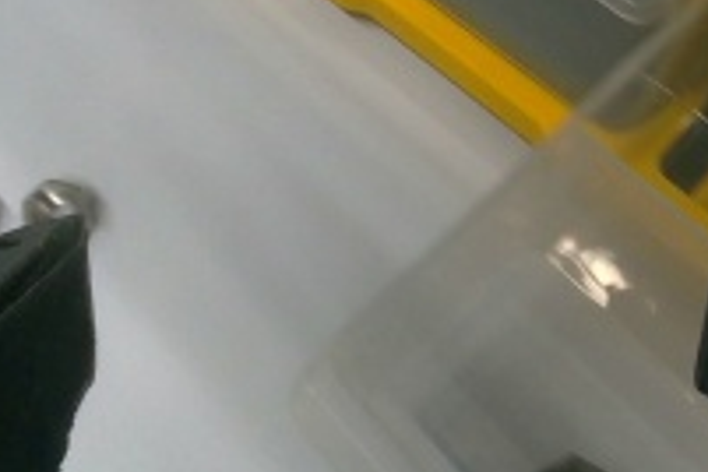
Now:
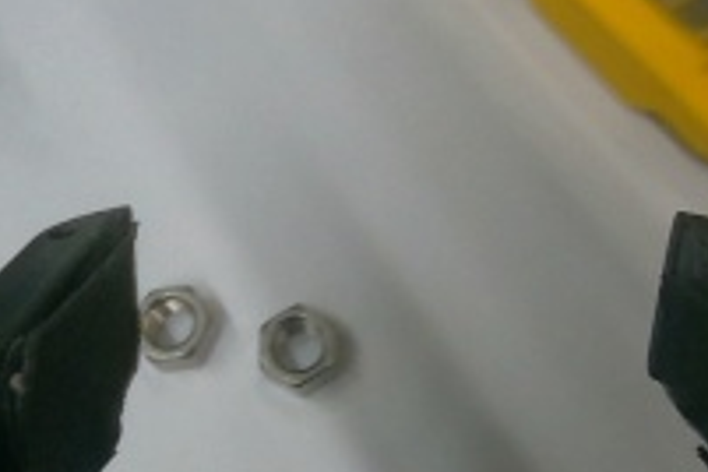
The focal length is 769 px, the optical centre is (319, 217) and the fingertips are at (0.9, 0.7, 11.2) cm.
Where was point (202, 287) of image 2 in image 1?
out of view
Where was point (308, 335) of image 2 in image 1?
[59, 198]
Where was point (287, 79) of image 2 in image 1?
[35, 16]
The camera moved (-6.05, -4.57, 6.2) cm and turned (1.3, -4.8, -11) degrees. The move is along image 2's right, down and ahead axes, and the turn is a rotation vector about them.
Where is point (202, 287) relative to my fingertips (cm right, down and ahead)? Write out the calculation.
Match in image 1: out of view, so can't triangulate
Depth by eye ≈ 22.5 cm
Right of the camera = (x - centre x) × depth / focal length = (202 - 319) × 22.5 / 769 = -3.4 cm
Down from the camera = (y - centre y) × depth / focal length = (287 - 217) × 22.5 / 769 = 2.0 cm
Offset = (right, down, depth) - fingertips = (-3.4, 2.0, 22.5) - (0.9, 0.7, 11.2) = (-4.3, 1.3, 11.3) cm
If I closed now, would that point be between the fingertips? no
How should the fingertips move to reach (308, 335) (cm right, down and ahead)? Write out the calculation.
Match in image 1: (59, 198)
Lens distortion: small
Corrected for the turn = (59, 198) rotated by (-1.3, 4.8, 11) degrees = (135, 174)
Shift in x = 135 - 308 = -173 px
Pixels from centre = 135 - 319 = -184 px
Depth = (focal length × move right - pixels from centre × move ahead) / shift = (769 × (-6.05) - (-184) × 6.2) / (-173) = (-4652.45 - (-1140.8)) / (-173) = -3511.65 / (-173) = 20.3 cm
Right of the camera = (x - centre x) × depth / focal length = (308 - 319) × 20.3 / 769 = -0.3 cm
Down from the camera = (y - centre y) × depth / focal length = (335 - 217) × 20.3 / 769 = 3.1 cm
Offset = (right, down, depth) - fingertips = (-0.3, 3.1, 20.3) - (0.9, 0.7, 11.2) = (-1.2, 2.4, 9.1) cm
If I closed now, would that point be between the fingertips? no
